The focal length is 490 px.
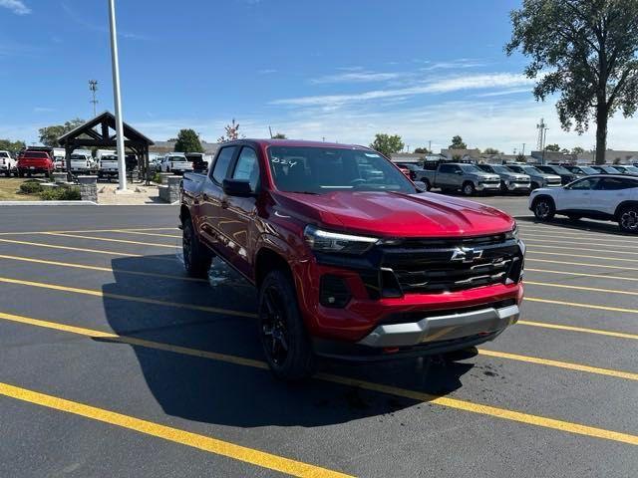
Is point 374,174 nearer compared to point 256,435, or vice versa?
point 256,435

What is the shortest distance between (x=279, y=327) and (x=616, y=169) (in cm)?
3587

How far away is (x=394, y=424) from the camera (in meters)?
3.25

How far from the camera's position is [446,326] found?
3199 millimetres

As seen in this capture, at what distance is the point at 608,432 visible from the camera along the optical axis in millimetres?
3221

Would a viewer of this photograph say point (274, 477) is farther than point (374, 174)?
No

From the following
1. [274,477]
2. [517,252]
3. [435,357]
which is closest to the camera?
[274,477]

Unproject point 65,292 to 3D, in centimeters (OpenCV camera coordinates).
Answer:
(-314, 66, 607)

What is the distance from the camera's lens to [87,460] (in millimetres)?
2781

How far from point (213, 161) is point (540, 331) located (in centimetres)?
427

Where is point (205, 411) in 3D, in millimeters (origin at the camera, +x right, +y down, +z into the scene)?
(-774, 1183, 3352)

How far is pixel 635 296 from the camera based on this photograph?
263 inches

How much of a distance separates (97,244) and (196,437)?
7.45 metres

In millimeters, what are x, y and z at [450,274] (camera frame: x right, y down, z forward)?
(883, 238, 3301)

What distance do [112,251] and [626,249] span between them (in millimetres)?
10813

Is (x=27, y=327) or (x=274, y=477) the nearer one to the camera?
(x=274, y=477)

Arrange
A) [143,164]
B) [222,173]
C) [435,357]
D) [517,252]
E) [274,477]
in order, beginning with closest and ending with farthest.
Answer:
[274,477], [517,252], [435,357], [222,173], [143,164]

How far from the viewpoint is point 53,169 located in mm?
36562

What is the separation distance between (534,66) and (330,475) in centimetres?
3971

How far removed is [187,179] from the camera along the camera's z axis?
7305mm

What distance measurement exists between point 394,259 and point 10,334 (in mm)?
3833

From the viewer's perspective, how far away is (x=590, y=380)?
3.99 metres

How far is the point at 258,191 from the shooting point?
13.9 ft
